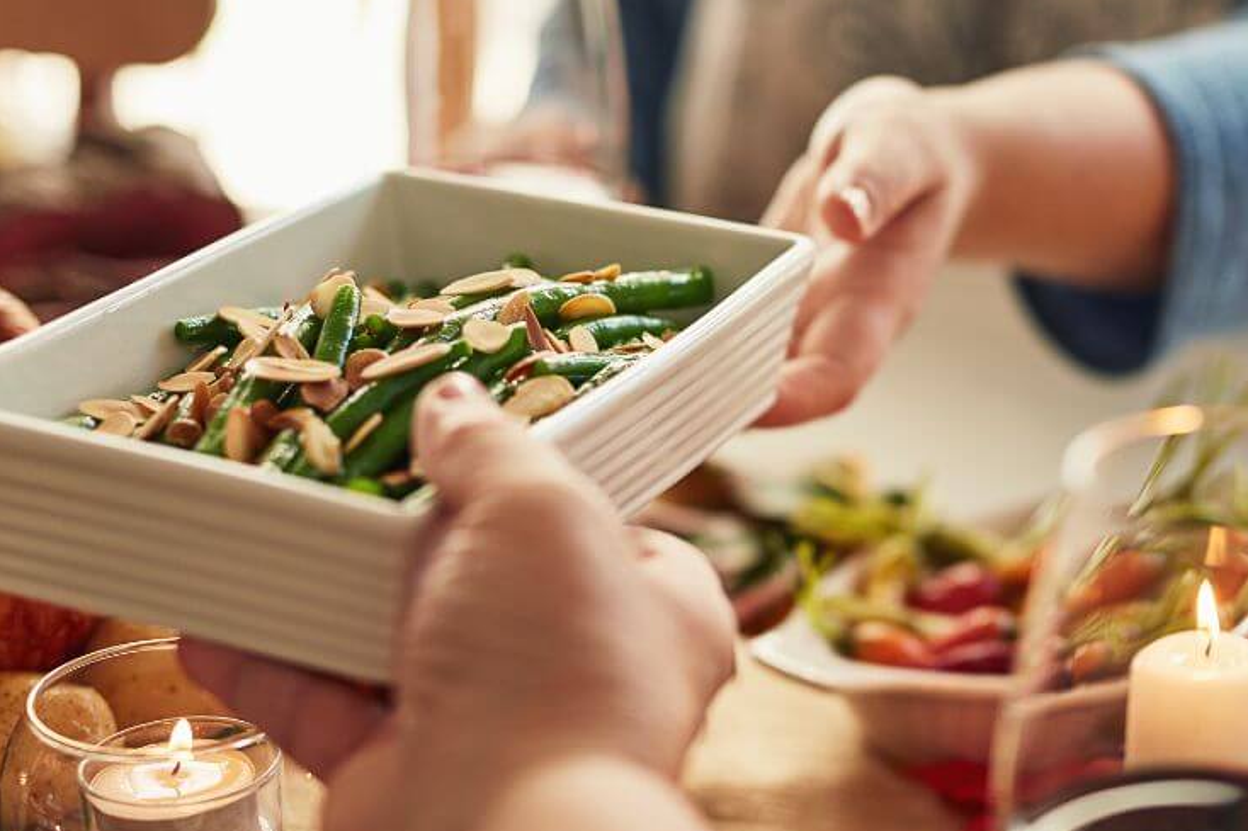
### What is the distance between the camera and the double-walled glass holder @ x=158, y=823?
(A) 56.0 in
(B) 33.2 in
(B) 33.2 in

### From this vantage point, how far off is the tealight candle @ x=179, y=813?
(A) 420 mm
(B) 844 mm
(B) 844 mm

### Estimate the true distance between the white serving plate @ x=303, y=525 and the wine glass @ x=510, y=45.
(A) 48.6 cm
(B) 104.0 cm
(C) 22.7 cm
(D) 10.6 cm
(A) 48.6 cm

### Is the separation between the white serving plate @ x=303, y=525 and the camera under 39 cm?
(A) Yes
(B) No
(B) No

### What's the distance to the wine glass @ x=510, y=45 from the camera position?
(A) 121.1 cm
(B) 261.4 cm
(A) 121.1 cm

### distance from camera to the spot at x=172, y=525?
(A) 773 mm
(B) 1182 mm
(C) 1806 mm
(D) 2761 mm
(A) 773 mm

